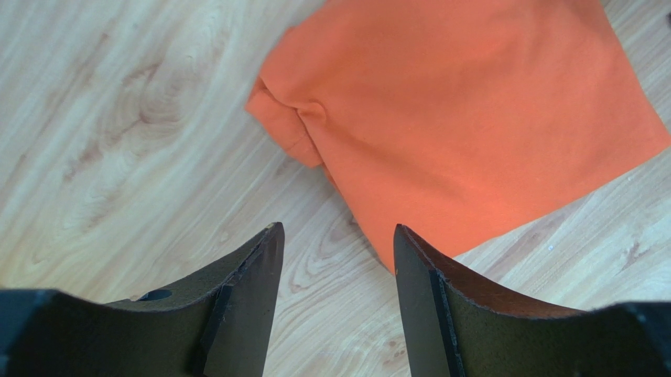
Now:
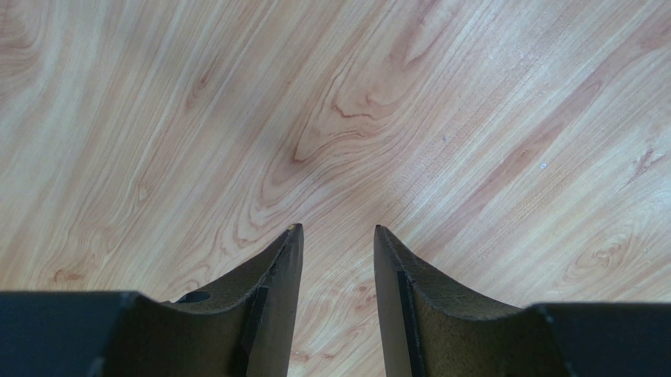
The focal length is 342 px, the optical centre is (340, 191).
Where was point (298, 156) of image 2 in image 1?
[354, 219]
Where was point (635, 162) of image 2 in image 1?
[626, 252]
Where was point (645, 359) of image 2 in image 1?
on the gripper
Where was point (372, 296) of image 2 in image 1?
[400, 352]
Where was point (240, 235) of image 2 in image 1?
[295, 281]
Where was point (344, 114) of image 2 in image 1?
hidden
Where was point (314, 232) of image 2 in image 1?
[358, 285]
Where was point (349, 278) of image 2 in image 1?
[382, 331]
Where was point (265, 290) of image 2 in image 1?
on the gripper
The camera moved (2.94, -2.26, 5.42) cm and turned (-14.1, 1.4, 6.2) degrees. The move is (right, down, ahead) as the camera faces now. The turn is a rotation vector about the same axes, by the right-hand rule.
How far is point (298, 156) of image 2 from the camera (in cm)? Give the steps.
Same point in image 1: (354, 219)
Lens distortion: small
Corrected for the turn = (354, 219) rotated by (14.1, -1.4, -6.2) degrees = (344, 133)
Parallax in x = 344 - 298 = 46 px
Pixels from centre = 344 - 340 = 4 px
Depth = (focal length × move right - pixels from centre × move ahead) / parallax = (342 × 2.94 - 4 × 5.42) / 46 = (1005.48 - 21.68) / 46 = 983.8 / 46 = 21.4 cm
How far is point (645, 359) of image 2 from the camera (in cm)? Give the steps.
Same point in image 1: it moves with the camera, so can't triangulate
Depth by eye ≈ 3.0 cm
